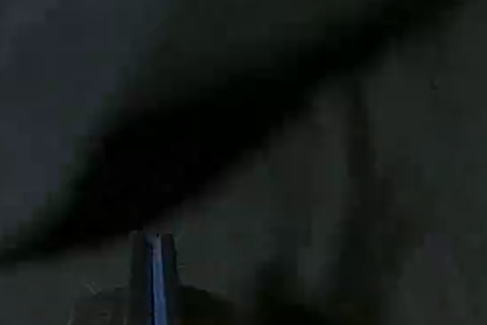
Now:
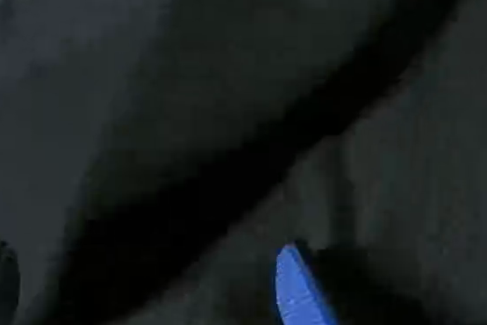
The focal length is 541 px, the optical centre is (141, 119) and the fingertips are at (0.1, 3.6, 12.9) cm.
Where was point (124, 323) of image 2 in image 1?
[133, 231]
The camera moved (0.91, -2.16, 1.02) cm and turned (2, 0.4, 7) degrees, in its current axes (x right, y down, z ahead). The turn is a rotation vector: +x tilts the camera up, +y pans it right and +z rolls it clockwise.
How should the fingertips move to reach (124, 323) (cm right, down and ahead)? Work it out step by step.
In image 1: (133, 231)
Lens distortion: too large to triangulate
Depth by eye ≈ 18.3 cm
Right of the camera ≈ -0.6 cm
Down from the camera ≈ 7.3 cm
From the fingertips = (right, down, depth) - fingertips = (-0.6, 7.3, 18.3) - (0.1, 3.6, 12.9) = (-0.7, 3.7, 5.4) cm
Between the fingers? no
